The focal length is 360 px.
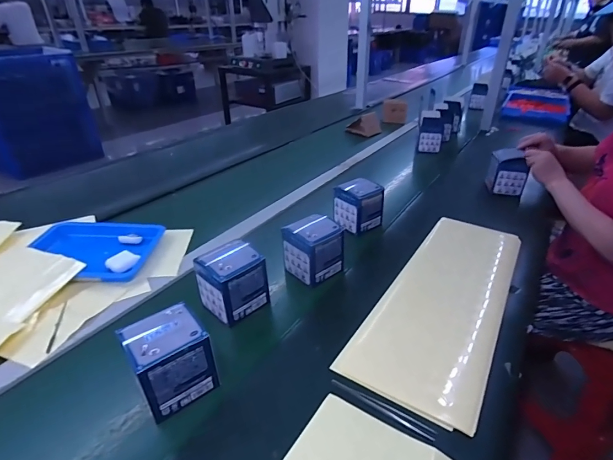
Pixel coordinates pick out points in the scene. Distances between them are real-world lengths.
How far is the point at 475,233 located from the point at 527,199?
36.1cm

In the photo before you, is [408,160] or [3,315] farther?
[408,160]

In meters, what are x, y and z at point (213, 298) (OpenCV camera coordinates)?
(-0.143, 0.105, 0.579)

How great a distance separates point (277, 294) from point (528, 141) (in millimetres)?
799

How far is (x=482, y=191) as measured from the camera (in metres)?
0.988

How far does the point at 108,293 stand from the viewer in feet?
2.114

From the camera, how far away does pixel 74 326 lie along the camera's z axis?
1.911ft

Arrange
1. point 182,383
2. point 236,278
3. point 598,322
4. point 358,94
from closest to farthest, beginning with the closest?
point 182,383
point 236,278
point 598,322
point 358,94

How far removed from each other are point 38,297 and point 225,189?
0.539 metres

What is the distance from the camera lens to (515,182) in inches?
36.93

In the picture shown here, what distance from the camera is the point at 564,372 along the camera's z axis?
134.7cm

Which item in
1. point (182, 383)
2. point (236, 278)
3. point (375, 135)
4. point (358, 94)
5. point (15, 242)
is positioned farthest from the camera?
point (358, 94)

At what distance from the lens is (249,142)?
93.88 inches

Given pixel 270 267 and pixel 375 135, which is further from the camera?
pixel 375 135

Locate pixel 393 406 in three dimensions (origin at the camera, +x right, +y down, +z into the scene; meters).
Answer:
(0.107, 0.217, 0.440)

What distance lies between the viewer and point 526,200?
102.5cm

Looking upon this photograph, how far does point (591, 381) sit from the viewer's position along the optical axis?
99.7cm

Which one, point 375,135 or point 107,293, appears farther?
point 375,135

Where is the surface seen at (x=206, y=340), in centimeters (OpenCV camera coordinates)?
(-11.8, 13.2, 44.8)

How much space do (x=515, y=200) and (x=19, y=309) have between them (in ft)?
3.562

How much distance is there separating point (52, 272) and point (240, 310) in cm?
33.4

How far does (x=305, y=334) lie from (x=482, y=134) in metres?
1.293

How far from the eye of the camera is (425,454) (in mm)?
383
